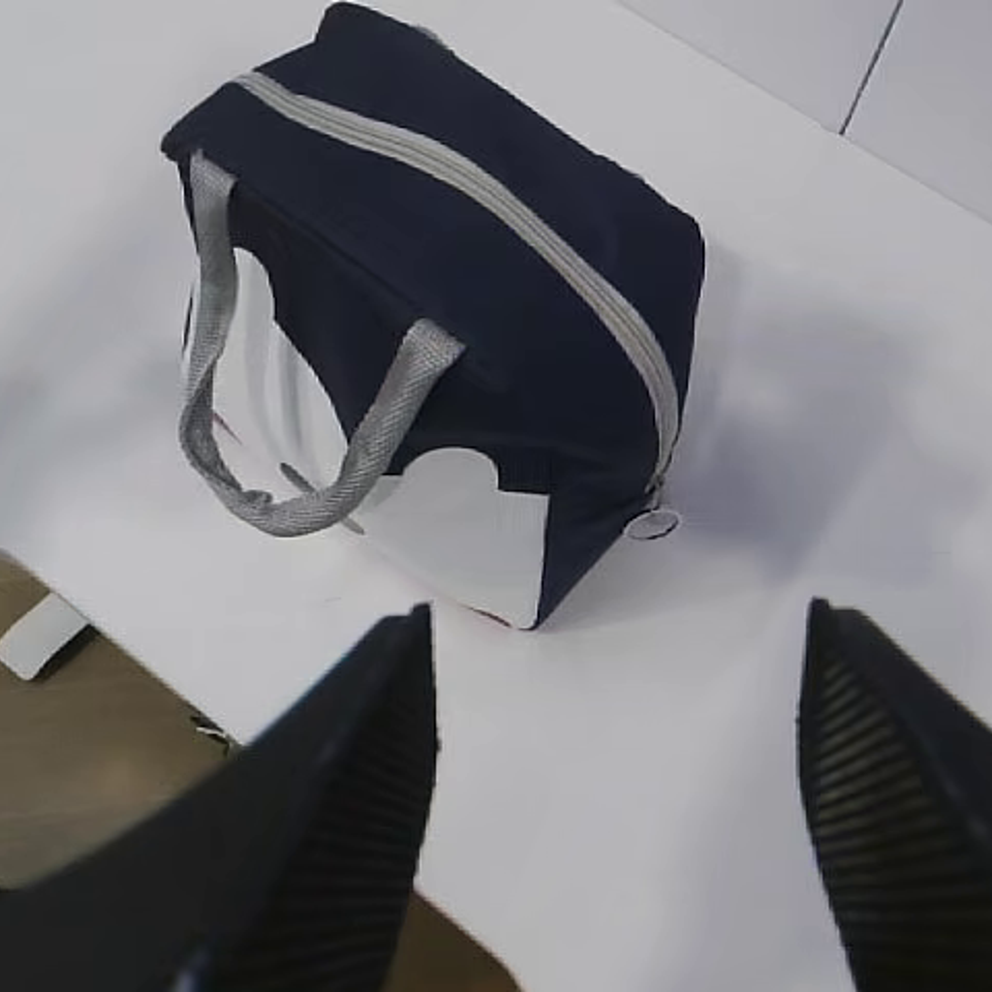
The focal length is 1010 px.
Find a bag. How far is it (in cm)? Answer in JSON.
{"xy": [445, 300], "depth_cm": 35.1}
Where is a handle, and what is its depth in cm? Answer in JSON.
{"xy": [426, 352], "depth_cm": 34.9}
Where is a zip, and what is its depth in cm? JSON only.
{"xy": [344, 125], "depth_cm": 40.0}
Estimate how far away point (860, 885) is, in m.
0.099
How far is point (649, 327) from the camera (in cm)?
38.8
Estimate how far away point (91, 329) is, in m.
0.571
